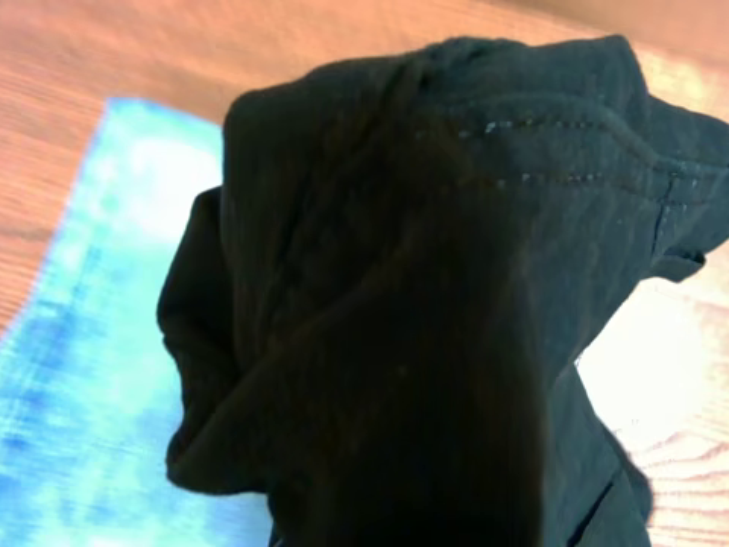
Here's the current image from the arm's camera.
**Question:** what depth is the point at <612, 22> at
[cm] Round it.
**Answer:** 33 cm

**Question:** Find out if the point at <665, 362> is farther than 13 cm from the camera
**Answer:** yes

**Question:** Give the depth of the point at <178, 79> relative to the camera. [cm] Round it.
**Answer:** 36 cm

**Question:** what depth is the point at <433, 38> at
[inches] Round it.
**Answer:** 14 in

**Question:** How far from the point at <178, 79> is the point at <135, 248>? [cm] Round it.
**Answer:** 15 cm

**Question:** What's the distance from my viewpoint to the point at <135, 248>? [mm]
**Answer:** 272 mm

